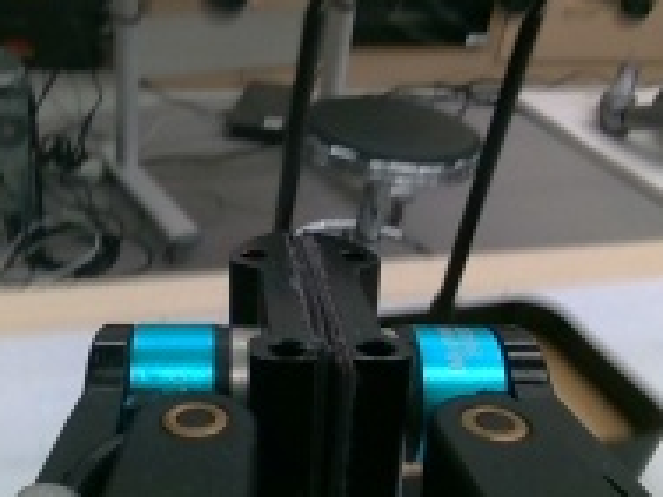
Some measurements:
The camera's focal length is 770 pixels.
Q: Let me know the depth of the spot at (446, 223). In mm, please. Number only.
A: 1989
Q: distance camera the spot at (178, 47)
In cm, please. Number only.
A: 183.3
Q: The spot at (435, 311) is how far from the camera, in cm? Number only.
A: 38.0
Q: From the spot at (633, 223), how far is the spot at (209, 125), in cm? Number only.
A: 121.9
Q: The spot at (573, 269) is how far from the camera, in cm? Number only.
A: 50.3
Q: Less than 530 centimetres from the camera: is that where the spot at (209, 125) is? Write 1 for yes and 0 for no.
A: 1
